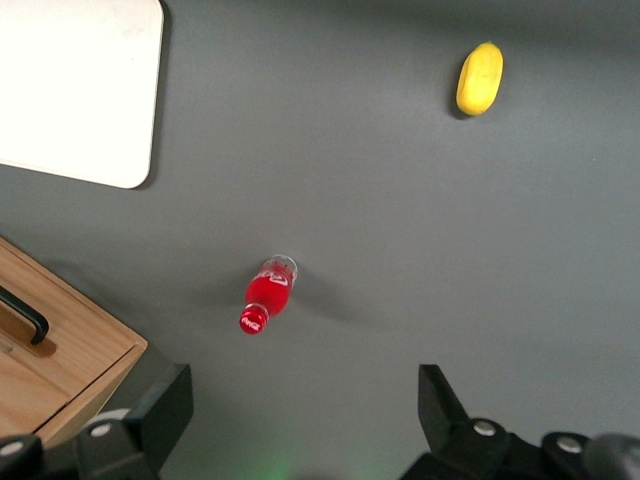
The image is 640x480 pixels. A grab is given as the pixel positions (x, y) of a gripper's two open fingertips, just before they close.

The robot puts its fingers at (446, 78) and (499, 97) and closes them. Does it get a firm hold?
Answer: Yes

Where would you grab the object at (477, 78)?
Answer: [[451, 107], [505, 65]]

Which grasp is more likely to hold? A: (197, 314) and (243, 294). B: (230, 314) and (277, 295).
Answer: B

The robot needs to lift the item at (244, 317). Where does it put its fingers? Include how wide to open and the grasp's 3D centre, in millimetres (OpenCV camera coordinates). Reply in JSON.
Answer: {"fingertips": [[236, 302], [277, 321]], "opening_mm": 50, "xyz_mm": [-75, 80, 430]}

